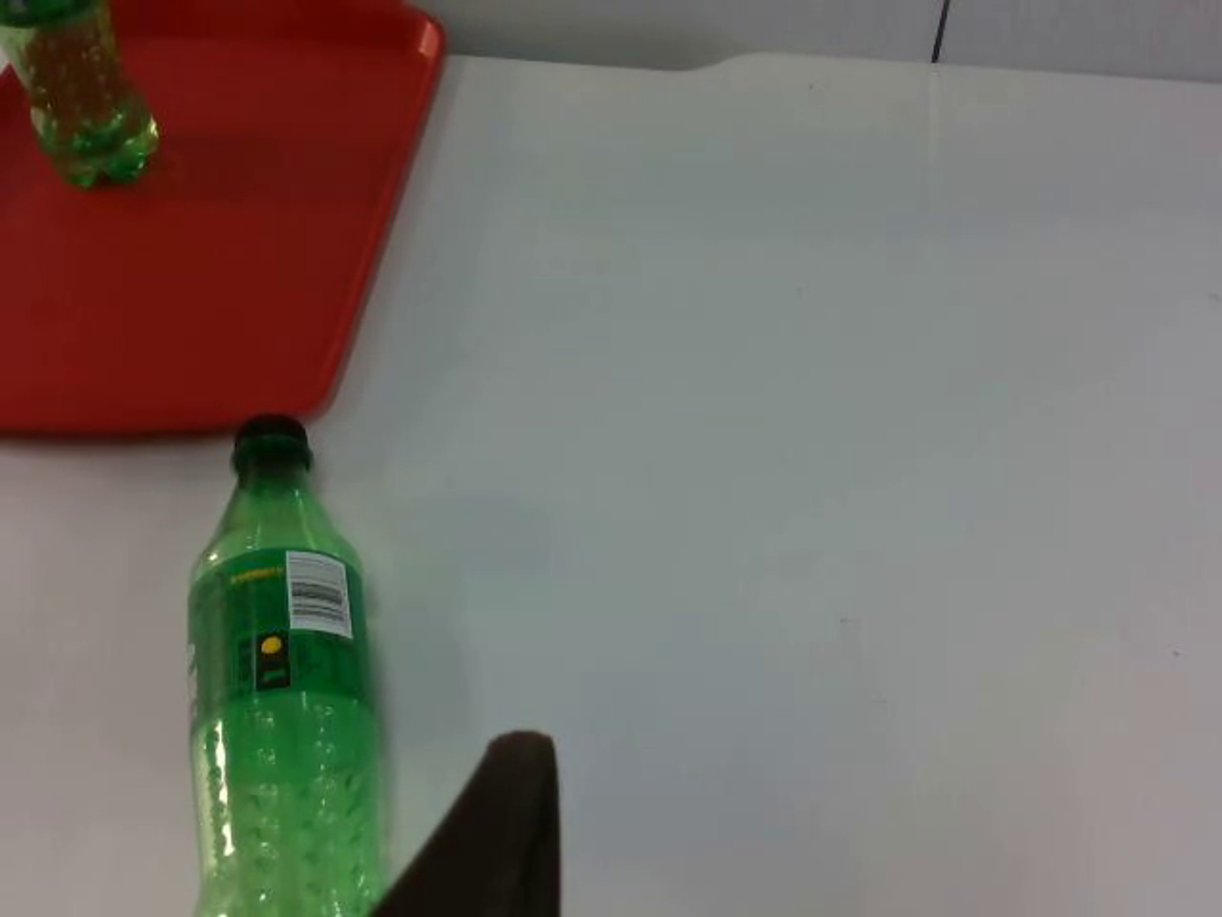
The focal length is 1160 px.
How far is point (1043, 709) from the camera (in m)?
0.430
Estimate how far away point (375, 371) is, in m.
0.545
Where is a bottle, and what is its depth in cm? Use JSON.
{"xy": [277, 654], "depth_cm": 38.3}
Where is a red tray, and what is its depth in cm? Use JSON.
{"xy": [188, 297], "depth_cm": 57.3}
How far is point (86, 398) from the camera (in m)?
0.530
